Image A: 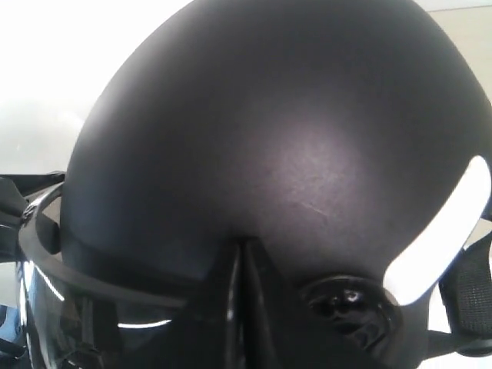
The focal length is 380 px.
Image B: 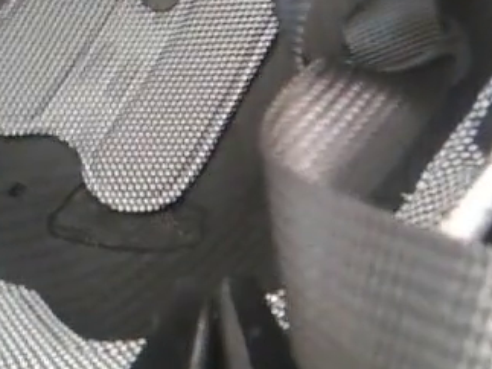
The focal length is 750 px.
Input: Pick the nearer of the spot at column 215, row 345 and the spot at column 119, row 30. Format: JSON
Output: {"result": "spot at column 215, row 345"}
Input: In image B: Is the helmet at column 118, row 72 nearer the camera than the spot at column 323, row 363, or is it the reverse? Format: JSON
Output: {"result": "spot at column 323, row 363"}
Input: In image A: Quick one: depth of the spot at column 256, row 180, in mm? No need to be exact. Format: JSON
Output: {"result_mm": 122}
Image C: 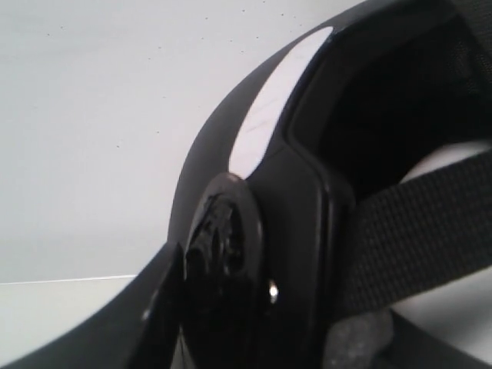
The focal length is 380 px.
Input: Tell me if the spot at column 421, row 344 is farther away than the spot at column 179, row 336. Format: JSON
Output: {"result": false}
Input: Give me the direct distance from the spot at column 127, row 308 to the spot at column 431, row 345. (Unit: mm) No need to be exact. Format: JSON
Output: {"result_mm": 58}
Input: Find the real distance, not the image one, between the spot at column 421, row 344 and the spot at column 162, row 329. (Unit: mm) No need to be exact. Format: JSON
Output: {"result_mm": 53}
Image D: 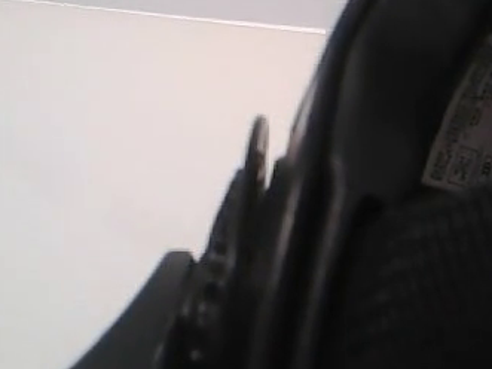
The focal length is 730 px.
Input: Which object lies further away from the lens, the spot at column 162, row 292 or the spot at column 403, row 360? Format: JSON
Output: {"result": "spot at column 162, row 292"}
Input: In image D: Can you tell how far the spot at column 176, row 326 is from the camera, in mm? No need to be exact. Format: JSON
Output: {"result_mm": 93}
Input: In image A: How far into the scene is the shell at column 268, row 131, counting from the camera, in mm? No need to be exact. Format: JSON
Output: {"result_mm": 124}
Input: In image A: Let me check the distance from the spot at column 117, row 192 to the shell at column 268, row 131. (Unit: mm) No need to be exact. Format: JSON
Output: {"result_mm": 57}
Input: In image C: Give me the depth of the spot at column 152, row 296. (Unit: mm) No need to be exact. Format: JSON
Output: {"result_mm": 84}
